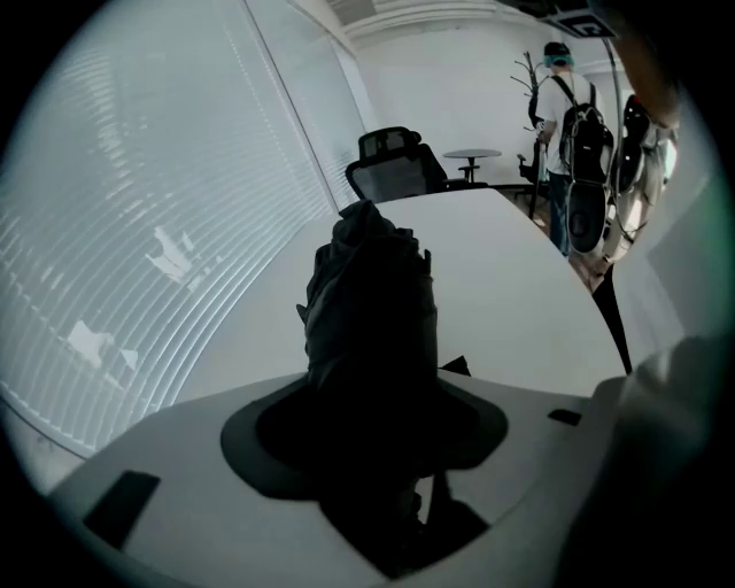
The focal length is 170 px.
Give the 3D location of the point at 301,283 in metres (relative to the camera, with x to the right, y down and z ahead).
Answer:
(-0.134, -0.021, 0.339)

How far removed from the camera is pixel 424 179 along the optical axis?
1007mm

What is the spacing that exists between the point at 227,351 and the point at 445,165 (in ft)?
11.024

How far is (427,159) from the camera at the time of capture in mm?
918

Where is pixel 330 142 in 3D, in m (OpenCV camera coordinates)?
(-0.198, -0.798, 0.737)

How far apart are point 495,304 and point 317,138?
95.8 centimetres

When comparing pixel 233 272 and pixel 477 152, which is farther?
pixel 477 152

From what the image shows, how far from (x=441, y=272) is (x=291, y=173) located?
2.092ft

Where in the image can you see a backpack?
[570,116]

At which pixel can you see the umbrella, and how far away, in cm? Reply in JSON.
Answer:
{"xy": [370, 304], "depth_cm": 9.4}

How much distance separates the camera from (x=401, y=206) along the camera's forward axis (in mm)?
473

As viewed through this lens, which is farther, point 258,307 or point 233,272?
point 233,272

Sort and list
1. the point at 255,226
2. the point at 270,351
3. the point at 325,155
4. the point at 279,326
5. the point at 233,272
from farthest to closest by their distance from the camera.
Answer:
the point at 325,155 → the point at 255,226 → the point at 233,272 → the point at 279,326 → the point at 270,351

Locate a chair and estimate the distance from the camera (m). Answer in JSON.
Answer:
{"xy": [392, 172], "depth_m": 0.980}

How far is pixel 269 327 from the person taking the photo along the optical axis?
272 millimetres

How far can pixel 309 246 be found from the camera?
46.2cm

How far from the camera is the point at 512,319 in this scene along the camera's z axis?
0.153m

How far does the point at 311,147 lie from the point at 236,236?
21.72 inches

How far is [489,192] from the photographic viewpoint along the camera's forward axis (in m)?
0.384

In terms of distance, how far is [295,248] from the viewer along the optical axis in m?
0.490
